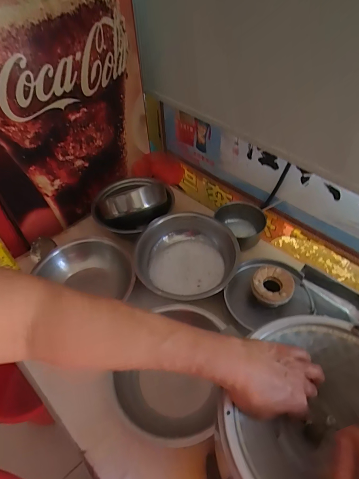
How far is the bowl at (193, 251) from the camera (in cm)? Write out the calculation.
Endpoints: (133, 255), (240, 255)
Actual span ≈ 34.5 cm
Span in pixels = 240 - 133 = 107 px
Focal length ≈ 300 px
Depth = focal length · actual span / span in pixels = 300 · 34.5 / 107 = 96.7 cm
